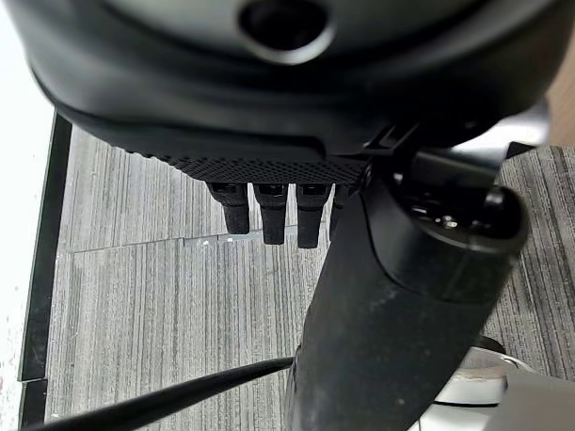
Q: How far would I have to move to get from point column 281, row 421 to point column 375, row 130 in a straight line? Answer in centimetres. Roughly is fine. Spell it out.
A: sixty centimetres
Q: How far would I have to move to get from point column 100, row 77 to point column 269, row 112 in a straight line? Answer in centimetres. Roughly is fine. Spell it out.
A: three centimetres
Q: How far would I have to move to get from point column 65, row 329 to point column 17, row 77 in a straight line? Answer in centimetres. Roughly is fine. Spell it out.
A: fifty-nine centimetres
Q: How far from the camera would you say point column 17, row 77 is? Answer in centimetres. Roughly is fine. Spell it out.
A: seventy centimetres
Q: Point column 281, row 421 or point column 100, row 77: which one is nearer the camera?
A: point column 100, row 77
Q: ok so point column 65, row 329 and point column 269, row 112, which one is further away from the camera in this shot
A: point column 65, row 329
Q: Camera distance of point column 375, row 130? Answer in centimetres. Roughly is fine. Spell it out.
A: six centimetres
